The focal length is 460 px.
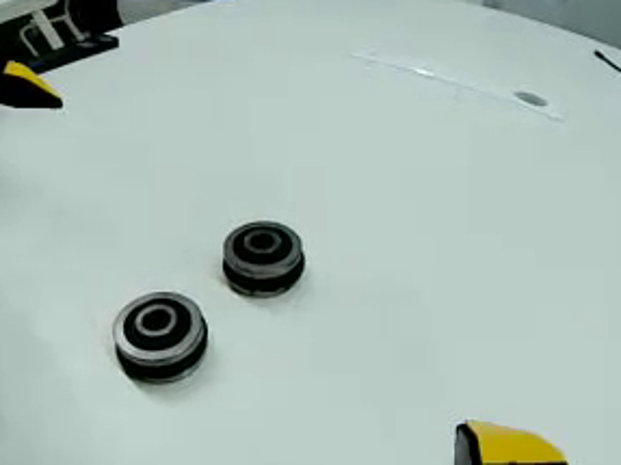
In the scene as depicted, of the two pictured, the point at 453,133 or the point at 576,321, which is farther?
the point at 453,133

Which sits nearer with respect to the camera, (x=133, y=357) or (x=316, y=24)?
(x=133, y=357)

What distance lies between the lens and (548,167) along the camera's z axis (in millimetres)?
356

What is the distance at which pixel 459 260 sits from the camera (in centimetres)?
26.3

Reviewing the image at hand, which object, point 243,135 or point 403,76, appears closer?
point 243,135

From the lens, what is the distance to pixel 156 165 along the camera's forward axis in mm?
336

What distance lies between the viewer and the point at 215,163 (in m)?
0.339

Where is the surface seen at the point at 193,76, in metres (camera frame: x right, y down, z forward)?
(-0.130, -0.182, 0.498)

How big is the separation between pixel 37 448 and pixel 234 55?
1.730ft

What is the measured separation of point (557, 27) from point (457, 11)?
263 mm

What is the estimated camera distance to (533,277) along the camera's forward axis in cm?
25.3

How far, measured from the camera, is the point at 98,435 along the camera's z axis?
0.164m

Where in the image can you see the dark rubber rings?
(232, 264)

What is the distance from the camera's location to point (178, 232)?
274 millimetres

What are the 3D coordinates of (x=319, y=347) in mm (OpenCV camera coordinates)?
(5, 53, 211)

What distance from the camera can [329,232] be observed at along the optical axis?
0.278 metres

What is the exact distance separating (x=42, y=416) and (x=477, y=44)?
0.732 meters

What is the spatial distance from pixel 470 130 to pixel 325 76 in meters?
0.181
